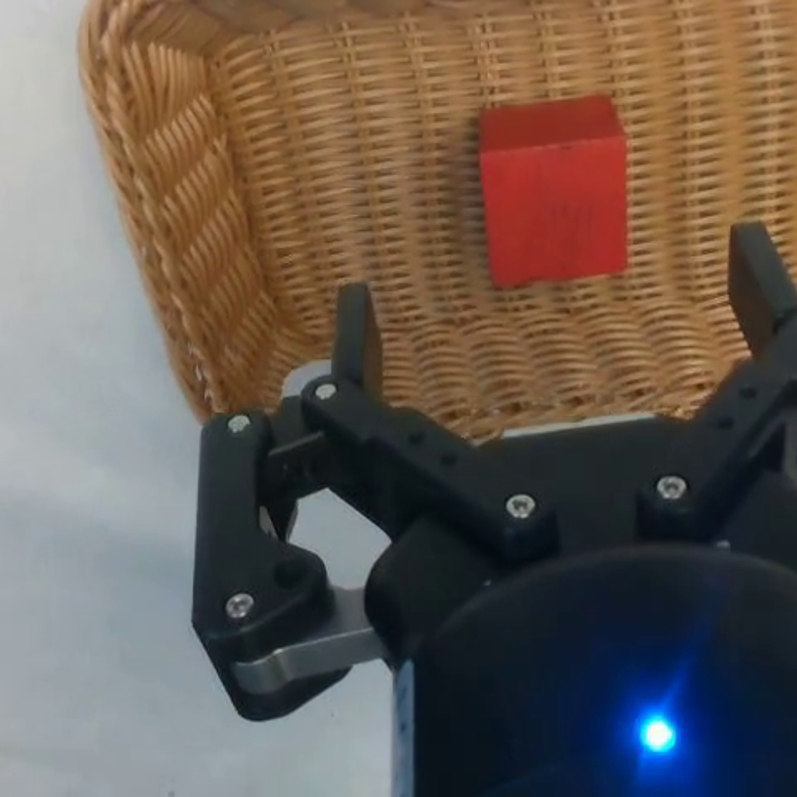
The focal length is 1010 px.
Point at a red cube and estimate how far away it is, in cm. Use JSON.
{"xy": [551, 157], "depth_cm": 34.6}
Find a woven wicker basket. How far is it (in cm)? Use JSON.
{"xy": [288, 140], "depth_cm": 39.7}
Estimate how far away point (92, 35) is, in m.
0.327
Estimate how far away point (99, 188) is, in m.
0.419
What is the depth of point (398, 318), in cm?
43.7
